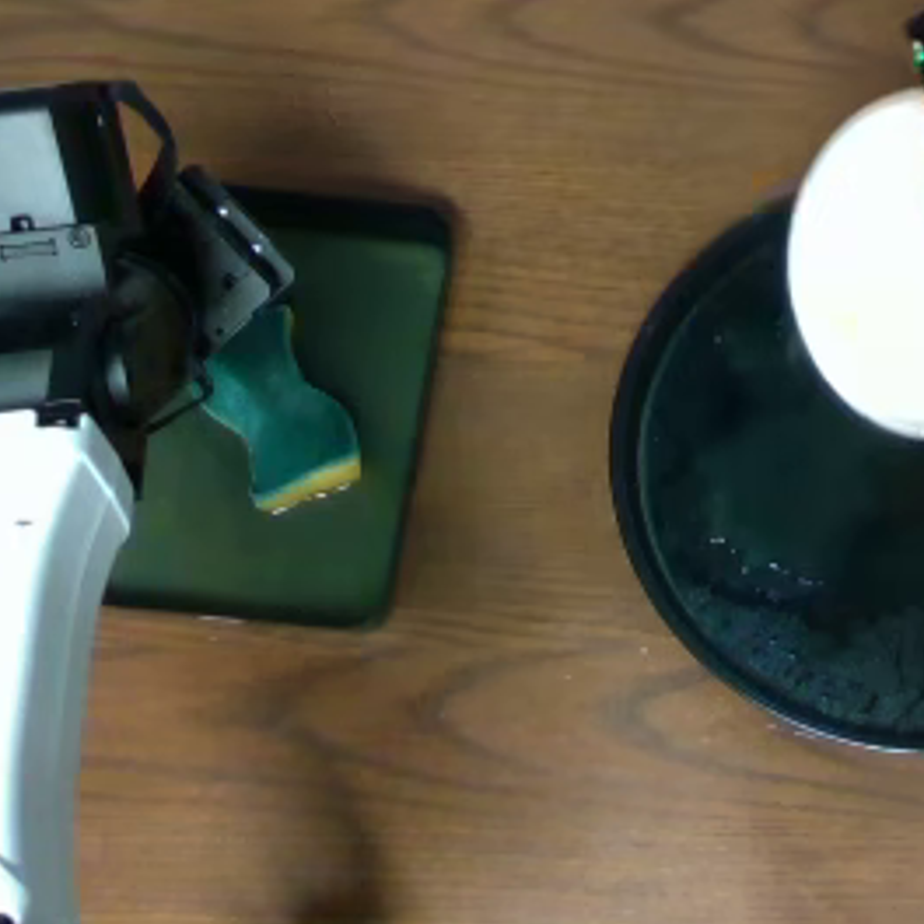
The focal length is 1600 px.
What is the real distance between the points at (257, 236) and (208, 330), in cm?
4.9
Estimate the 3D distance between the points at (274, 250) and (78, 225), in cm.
14.6
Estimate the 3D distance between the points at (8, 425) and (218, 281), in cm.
20.6
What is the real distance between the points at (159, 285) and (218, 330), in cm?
6.1
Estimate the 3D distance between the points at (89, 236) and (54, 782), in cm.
20.6
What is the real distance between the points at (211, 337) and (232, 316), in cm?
1.4
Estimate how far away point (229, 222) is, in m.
0.718
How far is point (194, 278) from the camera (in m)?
0.698
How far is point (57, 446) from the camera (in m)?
0.504
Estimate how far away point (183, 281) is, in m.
0.681
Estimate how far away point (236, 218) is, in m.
0.718
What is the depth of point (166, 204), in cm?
69.4
